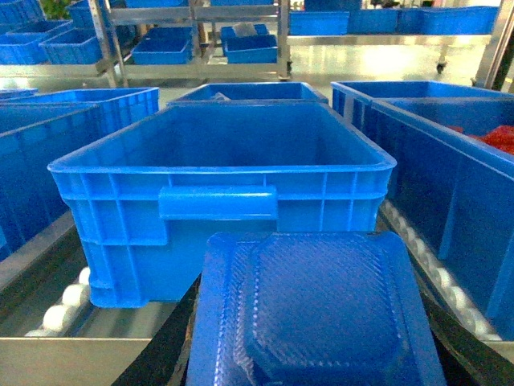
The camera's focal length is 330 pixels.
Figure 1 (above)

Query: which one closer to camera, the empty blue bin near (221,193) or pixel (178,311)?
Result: pixel (178,311)
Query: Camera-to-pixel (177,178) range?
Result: about 0.275 m
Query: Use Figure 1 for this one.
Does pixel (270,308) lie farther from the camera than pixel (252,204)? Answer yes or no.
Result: no
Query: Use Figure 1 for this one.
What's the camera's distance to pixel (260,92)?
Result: about 1.092 m
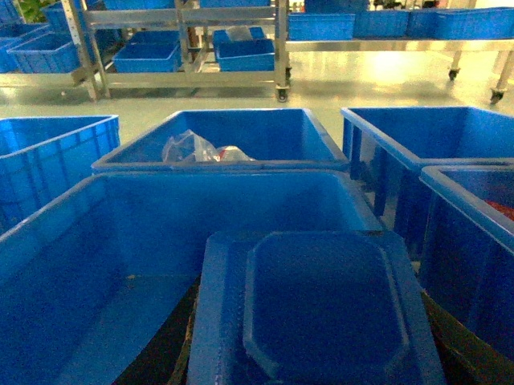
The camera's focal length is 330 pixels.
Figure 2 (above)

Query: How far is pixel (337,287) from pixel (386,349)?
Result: about 0.014 m
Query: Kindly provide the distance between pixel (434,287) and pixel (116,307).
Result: about 0.398 m
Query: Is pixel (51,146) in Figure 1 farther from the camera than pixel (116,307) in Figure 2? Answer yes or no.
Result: yes
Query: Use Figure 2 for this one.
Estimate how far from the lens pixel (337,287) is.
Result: about 0.067 m
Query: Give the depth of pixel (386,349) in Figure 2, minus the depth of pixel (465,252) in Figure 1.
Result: -0.314 m
